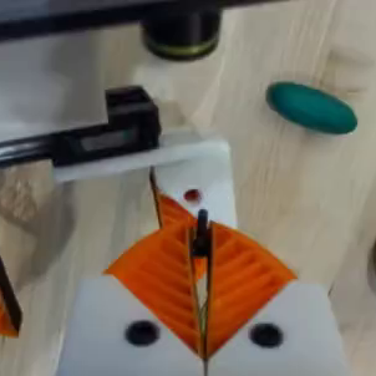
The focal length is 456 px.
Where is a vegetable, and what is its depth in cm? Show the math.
Pixel: (312, 106)
Opposite edges: (267, 88), (355, 128)
Span in the image = sqrt((355 - 267)^2 + (128 - 88)^2) = 97 px
Real span: about 8.9 cm
Distance = focal length * real span / span in the image = 456 * 8.9 / 97 = 41.8 cm
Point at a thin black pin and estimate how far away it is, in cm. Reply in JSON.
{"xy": [200, 224], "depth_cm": 19.0}
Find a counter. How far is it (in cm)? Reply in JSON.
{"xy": [345, 187], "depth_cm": 46.4}
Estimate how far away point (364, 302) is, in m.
0.53
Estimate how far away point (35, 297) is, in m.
0.44
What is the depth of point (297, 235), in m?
0.47
